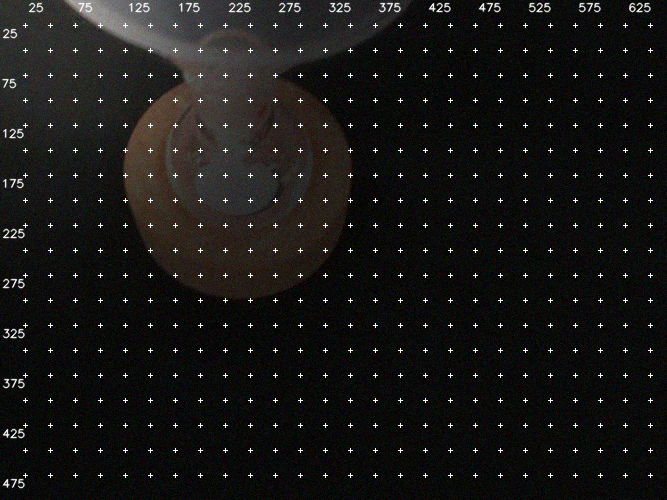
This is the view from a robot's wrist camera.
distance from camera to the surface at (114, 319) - 32 centimetres
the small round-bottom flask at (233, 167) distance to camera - 30 centimetres
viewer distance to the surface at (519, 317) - 33 centimetres
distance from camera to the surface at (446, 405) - 31 centimetres
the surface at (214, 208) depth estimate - 30 centimetres
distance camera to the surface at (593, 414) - 32 centimetres
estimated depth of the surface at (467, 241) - 34 centimetres
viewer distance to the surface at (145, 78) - 36 centimetres
